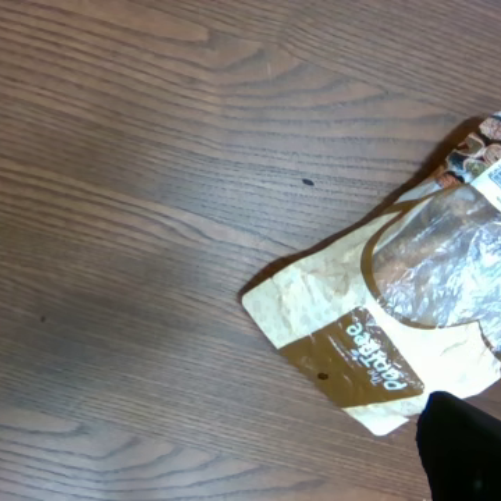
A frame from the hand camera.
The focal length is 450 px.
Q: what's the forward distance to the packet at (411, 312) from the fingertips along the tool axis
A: about 164 mm
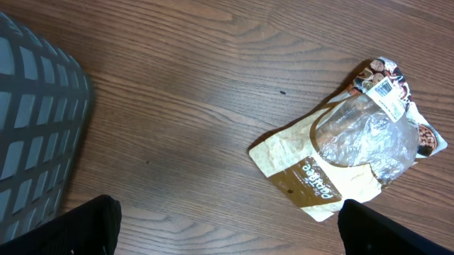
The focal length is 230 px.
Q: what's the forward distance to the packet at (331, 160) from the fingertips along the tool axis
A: about 163 mm
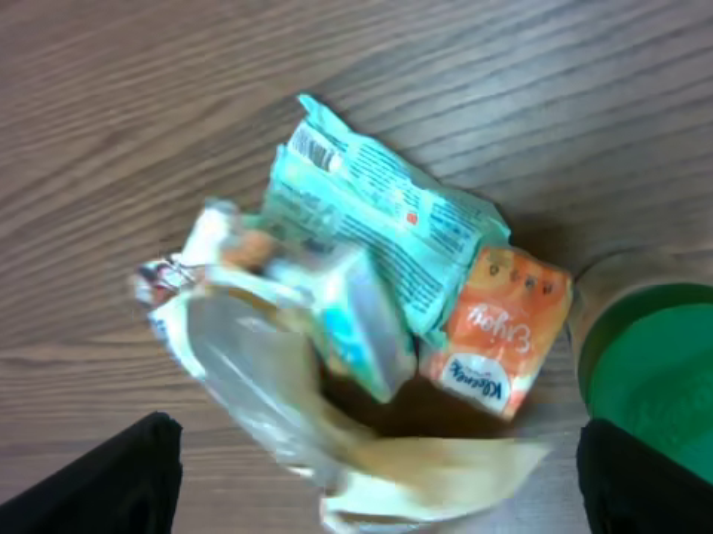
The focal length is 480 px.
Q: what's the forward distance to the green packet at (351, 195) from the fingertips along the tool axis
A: about 150 mm
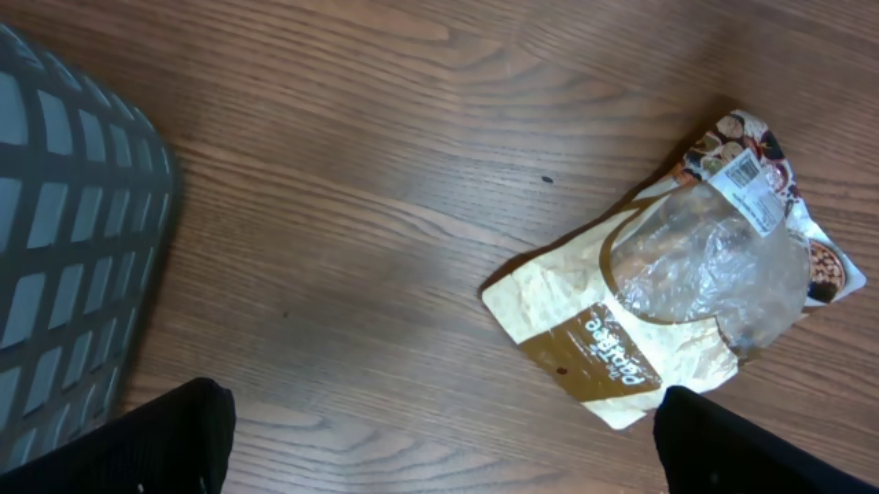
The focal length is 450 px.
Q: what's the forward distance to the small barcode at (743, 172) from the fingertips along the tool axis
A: about 210 mm
